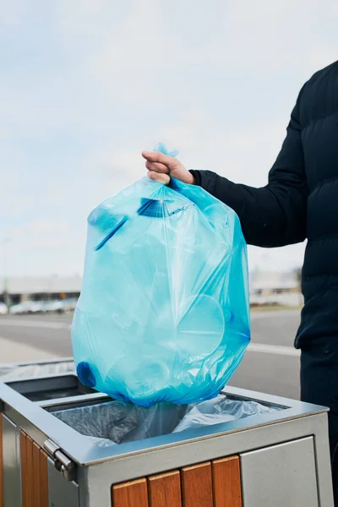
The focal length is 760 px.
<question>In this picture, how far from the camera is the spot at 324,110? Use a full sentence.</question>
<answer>In this image, the depth of the spot at 324,110 is roughly 1.96 m.</answer>
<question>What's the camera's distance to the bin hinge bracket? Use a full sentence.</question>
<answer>Relative to the camera, the bin hinge bracket sits at a depth of 1.34 m.</answer>
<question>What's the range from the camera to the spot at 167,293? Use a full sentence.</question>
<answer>The spot at 167,293 appears at a camera distance of 1.53 m.</answer>
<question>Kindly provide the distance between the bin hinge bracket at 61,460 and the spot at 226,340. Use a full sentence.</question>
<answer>The distance from the bin hinge bracket at 61,460 to the spot at 226,340 is 0.47 m.</answer>
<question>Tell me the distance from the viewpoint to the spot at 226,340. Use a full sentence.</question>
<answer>Relative to the camera, the spot at 226,340 sits at a depth of 1.64 m.</answer>
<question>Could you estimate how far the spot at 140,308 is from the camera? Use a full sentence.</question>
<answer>The depth at the spot at 140,308 is 1.54 m.</answer>
